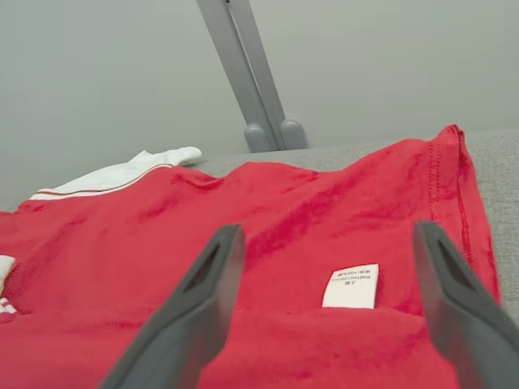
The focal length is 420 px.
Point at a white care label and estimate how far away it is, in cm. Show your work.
Location: (352, 283)
Endpoints: (327, 285), (375, 286)
Apparent size = √((375 − 327)² + (286 − 285)²) = 48 px
Physical size ≈ 2.6 cm
Depth = focal length × physical size ÷ apparent size = 420 × 2.6 ÷ 48 = 22.8 cm
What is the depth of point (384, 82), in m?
0.648
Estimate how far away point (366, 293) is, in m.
0.218
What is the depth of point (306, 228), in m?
0.276
